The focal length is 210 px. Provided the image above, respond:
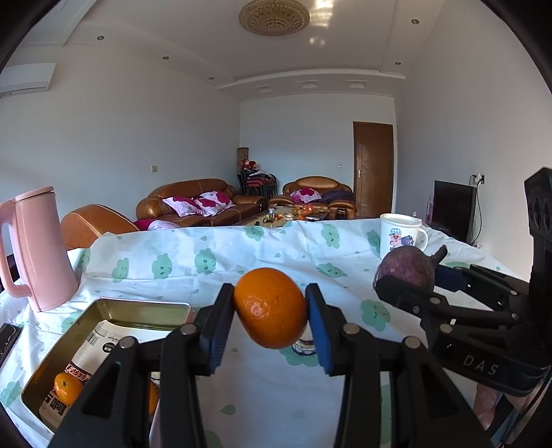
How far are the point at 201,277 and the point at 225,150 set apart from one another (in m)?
4.271

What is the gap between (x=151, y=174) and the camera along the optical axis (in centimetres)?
250.4

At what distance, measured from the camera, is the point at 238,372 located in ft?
0.581

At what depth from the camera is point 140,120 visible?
211.8 cm

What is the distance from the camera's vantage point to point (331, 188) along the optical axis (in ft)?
12.583

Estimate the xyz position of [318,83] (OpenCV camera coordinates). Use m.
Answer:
(0.948, -2.995, 3.275)

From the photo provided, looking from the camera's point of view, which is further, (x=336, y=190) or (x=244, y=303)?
(x=336, y=190)

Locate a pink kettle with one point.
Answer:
[41, 248]

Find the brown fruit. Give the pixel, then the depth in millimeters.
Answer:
(406, 268), 122 millimeters

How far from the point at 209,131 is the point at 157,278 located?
3.904 m

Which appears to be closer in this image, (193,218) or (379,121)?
(193,218)

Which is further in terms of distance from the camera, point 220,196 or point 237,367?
point 220,196

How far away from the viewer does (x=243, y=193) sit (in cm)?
432.1

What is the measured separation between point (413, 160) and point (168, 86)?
4.184 m

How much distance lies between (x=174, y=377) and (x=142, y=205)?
2.779 metres

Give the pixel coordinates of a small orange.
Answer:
(67, 389)

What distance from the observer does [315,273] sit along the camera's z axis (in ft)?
1.197

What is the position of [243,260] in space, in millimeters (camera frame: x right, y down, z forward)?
(-53, 49, 422)

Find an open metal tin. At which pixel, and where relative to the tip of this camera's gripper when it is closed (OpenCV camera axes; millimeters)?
(137, 308), offset (-164, 55, 82)

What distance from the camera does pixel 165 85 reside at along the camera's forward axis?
2324mm

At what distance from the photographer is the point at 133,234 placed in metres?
0.411
